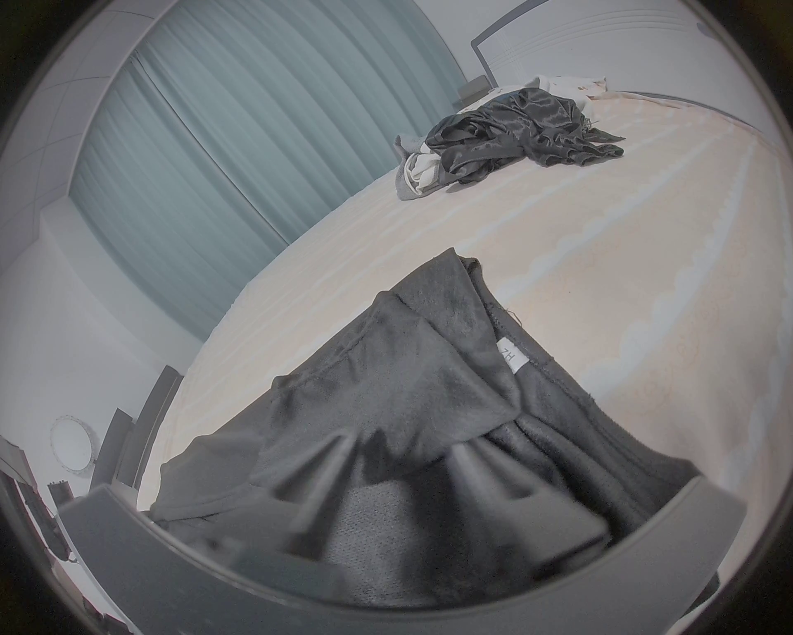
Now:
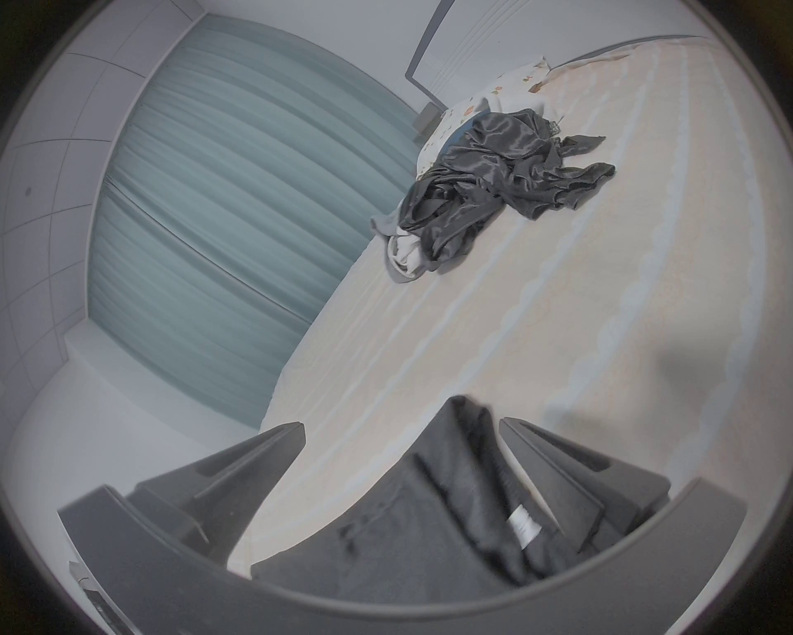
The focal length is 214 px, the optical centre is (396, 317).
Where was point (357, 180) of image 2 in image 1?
[386, 119]
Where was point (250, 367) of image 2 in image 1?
[215, 276]
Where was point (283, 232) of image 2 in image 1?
[291, 146]
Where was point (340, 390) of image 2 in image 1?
[296, 287]
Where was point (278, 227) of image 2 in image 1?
[289, 139]
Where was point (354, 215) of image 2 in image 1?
[369, 152]
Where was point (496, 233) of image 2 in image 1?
[505, 171]
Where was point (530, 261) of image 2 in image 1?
[532, 189]
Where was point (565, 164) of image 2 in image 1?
[590, 138]
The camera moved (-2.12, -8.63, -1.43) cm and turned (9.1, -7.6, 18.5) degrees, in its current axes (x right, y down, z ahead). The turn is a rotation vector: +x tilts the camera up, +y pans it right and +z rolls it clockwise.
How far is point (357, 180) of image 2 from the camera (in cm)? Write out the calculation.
Match in image 1: (386, 119)
Lens distortion: too large to triangulate
Estimated depth: about 128.4 cm
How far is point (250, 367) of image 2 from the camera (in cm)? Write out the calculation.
Match in image 1: (215, 276)
Lens distortion: too large to triangulate
Estimated depth: about 192.7 cm
